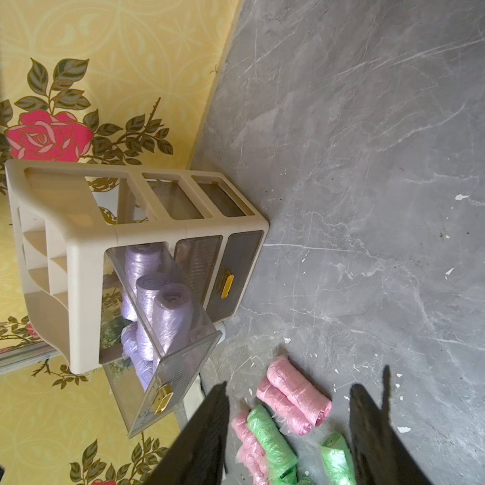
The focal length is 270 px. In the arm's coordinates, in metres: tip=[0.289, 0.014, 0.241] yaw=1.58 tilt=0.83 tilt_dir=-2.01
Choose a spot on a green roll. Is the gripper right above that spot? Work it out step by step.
Green roll: pixel (334, 450)
Where the gripper would land: (458, 276)
Offset right in the image ≈ -0.114 m
Offset up in the image ≈ -0.231 m
Image right, in the arm's axes = (cos(yaw), sin(yaw)) = (cos(1.58), sin(1.58)) = (-0.009, 1.000)
Image up, in the arm's axes = (-sin(yaw), cos(yaw)) = (-1.000, -0.009)
Move = offset right * image right + offset up * image up = -0.114 * (-0.009, 1.000) + (-0.231) * (-1.000, -0.009) = (0.232, -0.112) m
Target = tip + move = (0.289, 0.014) + (0.232, -0.112) = (0.521, -0.098) m
Distance to move = sqrt(0.232^2 + (-0.112)^2) = 0.258 m
Lined up (within 0.02 m)? 0.258 >= 0.02, so no
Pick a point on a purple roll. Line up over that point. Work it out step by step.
Purple roll: pixel (172, 308)
Where the gripper would land: (458, 276)
Offset right in the image ≈ -0.201 m
Offset up in the image ≈ -0.034 m
Image right, in the arm's axes = (cos(yaw), sin(yaw)) = (cos(1.58), sin(1.58)) = (-0.009, 1.000)
Image up, in the arm's axes = (-sin(yaw), cos(yaw)) = (-1.000, -0.009)
Move = offset right * image right + offset up * image up = -0.201 * (-0.009, 1.000) + (-0.034) * (-1.000, -0.009) = (0.036, -0.201) m
Target = tip + move = (0.289, 0.014) + (0.036, -0.201) = (0.325, -0.187) m
Distance to move = sqrt(0.036^2 + (-0.201)^2) = 0.204 m
Lined up before moving (within 0.02 m)? 0.204 >= 0.02, so no
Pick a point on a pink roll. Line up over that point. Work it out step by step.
Pink roll: pixel (283, 374)
Where the gripper would land: (458, 276)
Offset right in the image ≈ -0.210 m
Offset up in the image ≈ -0.175 m
Image right, in the arm's axes = (cos(yaw), sin(yaw)) = (cos(1.58), sin(1.58)) = (-0.009, 1.000)
Image up, in the arm's axes = (-sin(yaw), cos(yaw)) = (-1.000, -0.009)
Move = offset right * image right + offset up * image up = -0.210 * (-0.009, 1.000) + (-0.175) * (-1.000, -0.009) = (0.177, -0.208) m
Target = tip + move = (0.289, 0.014) + (0.177, -0.208) = (0.466, -0.194) m
Distance to move = sqrt(0.177^2 + (-0.208)^2) = 0.273 m
Lined up before moving (within 0.02 m)? 0.273 >= 0.02, so no
